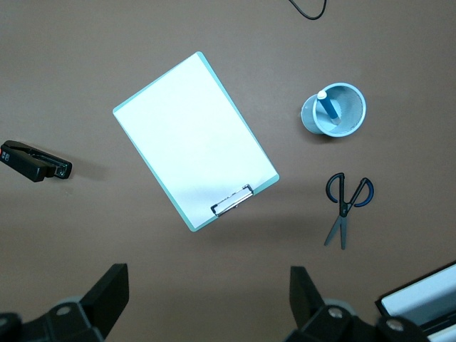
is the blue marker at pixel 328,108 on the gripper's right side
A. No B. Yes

B. Yes

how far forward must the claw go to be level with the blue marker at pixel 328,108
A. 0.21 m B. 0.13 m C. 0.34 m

C. 0.34 m

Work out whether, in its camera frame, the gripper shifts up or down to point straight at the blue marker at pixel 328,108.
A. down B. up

B. up

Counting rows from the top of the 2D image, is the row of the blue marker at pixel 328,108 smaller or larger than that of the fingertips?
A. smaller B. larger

A. smaller

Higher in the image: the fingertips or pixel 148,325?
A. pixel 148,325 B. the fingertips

B. the fingertips

